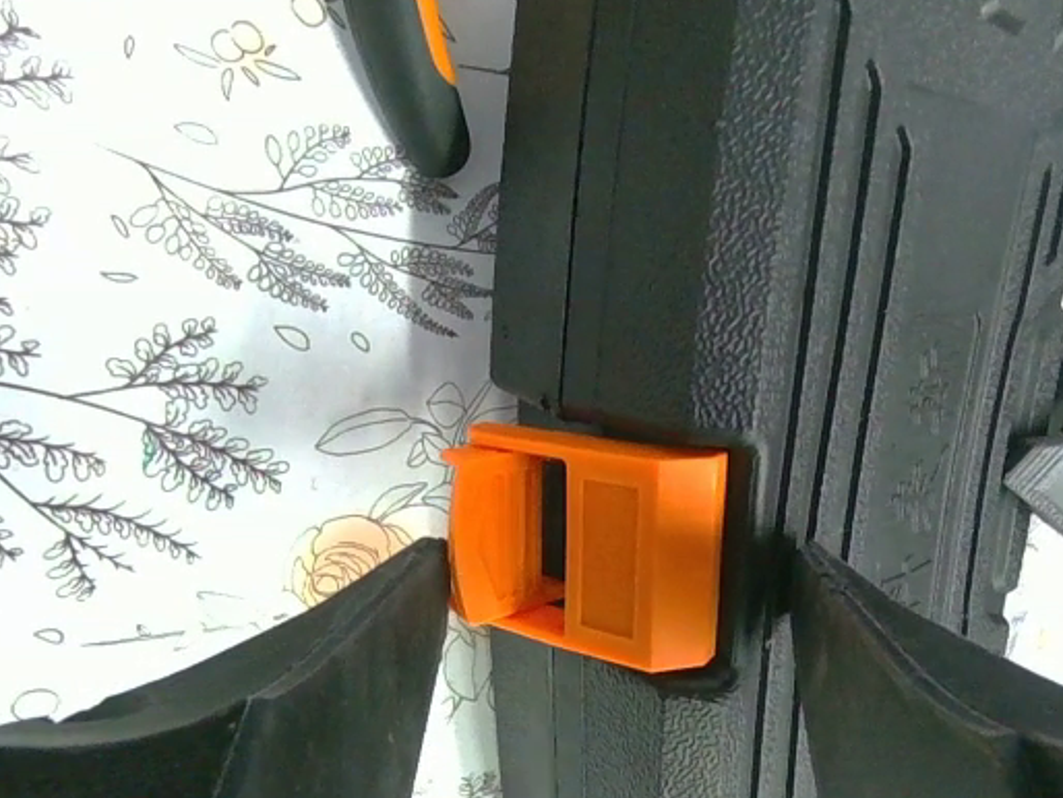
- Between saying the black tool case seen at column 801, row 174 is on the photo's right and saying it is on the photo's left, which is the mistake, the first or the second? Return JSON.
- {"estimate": "the second"}
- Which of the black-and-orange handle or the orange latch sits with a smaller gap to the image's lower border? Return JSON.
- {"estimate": "the orange latch"}
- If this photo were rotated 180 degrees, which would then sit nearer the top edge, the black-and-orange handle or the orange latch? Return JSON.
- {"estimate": "the orange latch"}
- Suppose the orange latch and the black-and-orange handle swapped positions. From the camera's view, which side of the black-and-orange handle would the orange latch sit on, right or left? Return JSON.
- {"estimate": "left"}
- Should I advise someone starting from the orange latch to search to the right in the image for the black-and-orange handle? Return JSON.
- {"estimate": "no"}
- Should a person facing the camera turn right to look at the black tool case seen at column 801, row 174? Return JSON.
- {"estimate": "no"}
